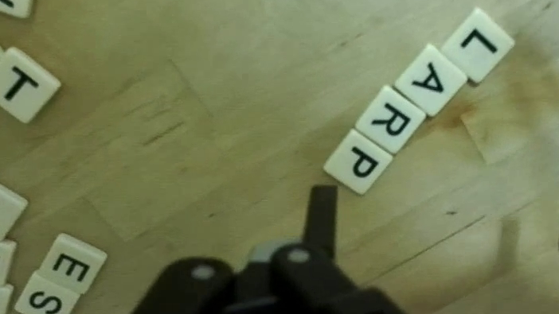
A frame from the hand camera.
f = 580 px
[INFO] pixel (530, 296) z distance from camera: 23 cm
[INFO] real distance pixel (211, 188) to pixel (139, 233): 3 cm
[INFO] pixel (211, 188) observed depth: 22 cm
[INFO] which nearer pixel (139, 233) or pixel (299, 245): pixel (299, 245)
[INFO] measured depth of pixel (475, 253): 22 cm
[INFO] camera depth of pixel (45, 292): 23 cm
